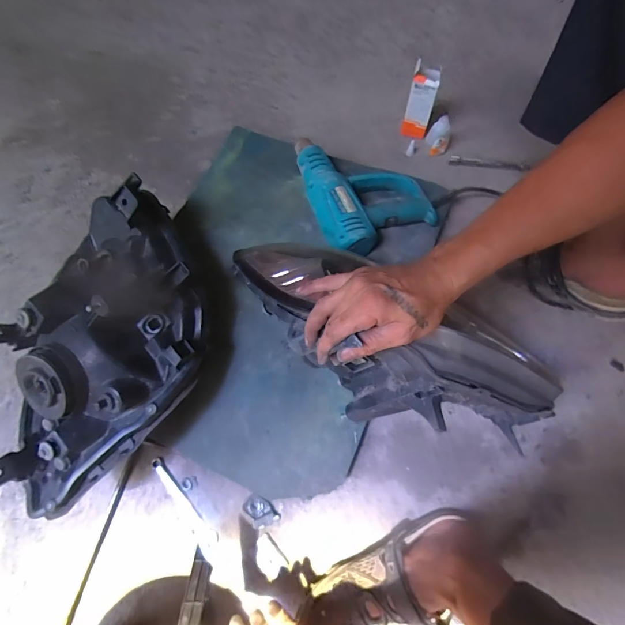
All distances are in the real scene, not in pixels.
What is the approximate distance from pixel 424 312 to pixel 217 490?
1.431ft

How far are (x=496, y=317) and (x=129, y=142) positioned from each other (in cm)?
79.7

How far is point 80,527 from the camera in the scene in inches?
21.97

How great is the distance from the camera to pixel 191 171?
74.4 centimetres

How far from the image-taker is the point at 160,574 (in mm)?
536

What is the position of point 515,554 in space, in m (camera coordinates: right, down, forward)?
(0.275, 0.328, 0.503)

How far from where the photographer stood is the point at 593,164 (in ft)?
0.963

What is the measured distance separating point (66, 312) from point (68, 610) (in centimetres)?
42.0

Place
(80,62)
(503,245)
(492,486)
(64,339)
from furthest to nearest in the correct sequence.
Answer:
(80,62)
(492,486)
(64,339)
(503,245)

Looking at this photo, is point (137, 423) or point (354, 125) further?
point (354, 125)

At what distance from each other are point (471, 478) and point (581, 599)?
188 mm

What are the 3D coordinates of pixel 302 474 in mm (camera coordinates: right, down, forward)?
(-14, 227, 519)

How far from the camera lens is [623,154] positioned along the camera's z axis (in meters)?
0.285

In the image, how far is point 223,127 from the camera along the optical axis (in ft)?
2.598

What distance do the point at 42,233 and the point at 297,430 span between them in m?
0.633

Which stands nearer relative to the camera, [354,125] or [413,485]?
[413,485]

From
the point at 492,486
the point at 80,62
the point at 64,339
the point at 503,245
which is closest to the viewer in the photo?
the point at 503,245

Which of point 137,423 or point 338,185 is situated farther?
point 338,185

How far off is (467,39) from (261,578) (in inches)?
44.83

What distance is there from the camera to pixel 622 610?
0.488 metres

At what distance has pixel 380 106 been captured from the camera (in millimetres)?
794

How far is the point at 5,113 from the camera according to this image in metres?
0.826

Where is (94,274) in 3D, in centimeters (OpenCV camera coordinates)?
(-30.3, -5.3, 51.6)
